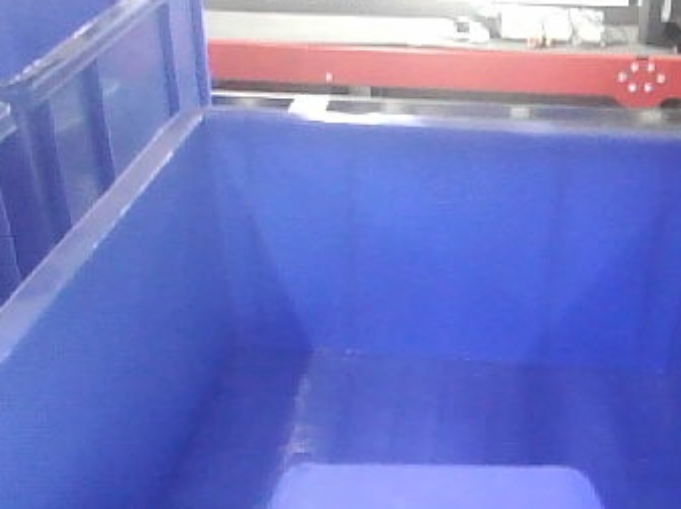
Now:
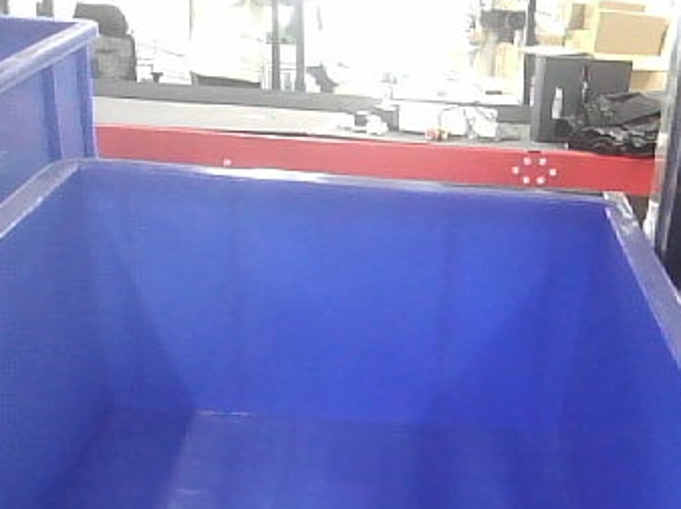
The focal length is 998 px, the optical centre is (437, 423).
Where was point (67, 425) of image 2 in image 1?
[198, 366]
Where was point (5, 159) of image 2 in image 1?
[125, 91]
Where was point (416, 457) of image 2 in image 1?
[523, 396]
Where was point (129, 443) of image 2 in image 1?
[254, 381]
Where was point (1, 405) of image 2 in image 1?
[143, 353]
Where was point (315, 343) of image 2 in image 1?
[426, 284]
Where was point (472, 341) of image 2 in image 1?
[580, 281]
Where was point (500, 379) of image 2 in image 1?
[607, 318]
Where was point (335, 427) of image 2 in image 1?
[445, 365]
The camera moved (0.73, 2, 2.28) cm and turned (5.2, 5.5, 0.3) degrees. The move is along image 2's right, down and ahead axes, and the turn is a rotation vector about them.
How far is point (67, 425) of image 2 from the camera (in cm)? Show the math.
In image 1: (198, 366)
Lens distortion: small
Corrected for the turn = (198, 366) rotated by (-5.2, -5.5, -0.3) degrees = (94, 458)
Disparity in y = 458 - 425 = 33 px
Pixels from centre = 458 - 423 = 35 px
Depth = (focal length * move down - pixels from centre * move ahead) / disparity = (998 * 2 - 35 * 2.28) / 33 = (1996 - 79.8) / 33 = 1916.2 / 33 = 58.1 cm
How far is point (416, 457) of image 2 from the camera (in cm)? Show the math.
In image 1: (523, 396)
Lens distortion: small
Corrected for the turn = (523, 396) rotated by (-5.2, -5.5, -0.3) degrees = (427, 486)
Disparity in y = 486 - 457 = 29 px
Pixels from centre = 486 - 423 = 63 px
Depth = (focal length * move down - pixels from centre * move ahead) / disparity = (998 * 2 - 63 * 2.28) / 29 = (1996 - 143.64) / 29 = 1852.36 / 29 = 63.9 cm
